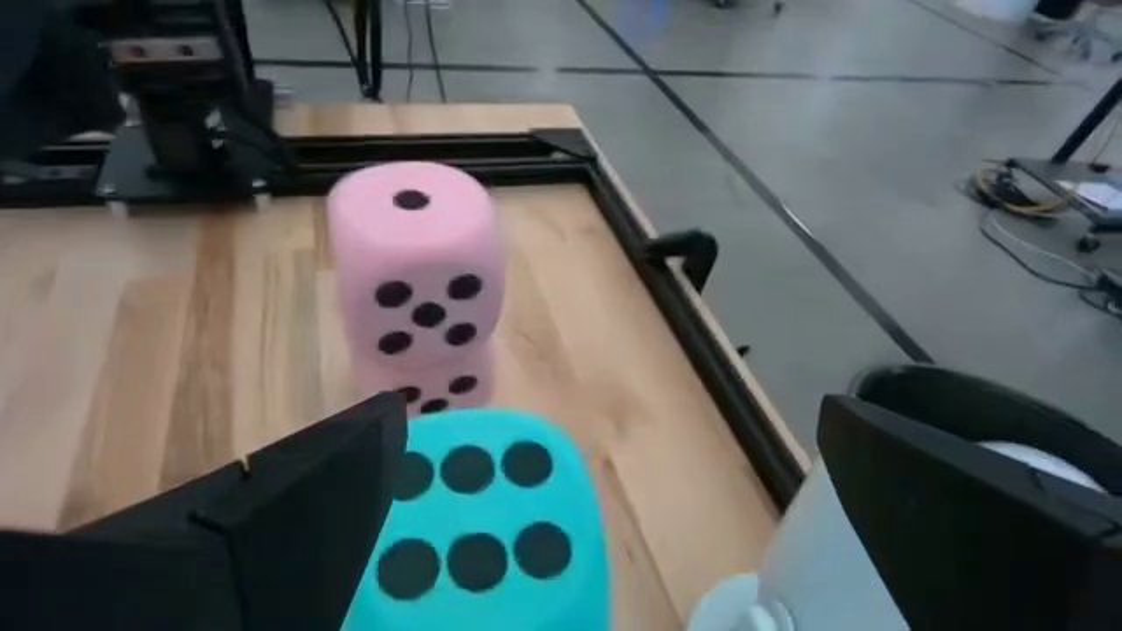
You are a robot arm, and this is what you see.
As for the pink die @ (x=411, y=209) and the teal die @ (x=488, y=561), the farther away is the pink die.
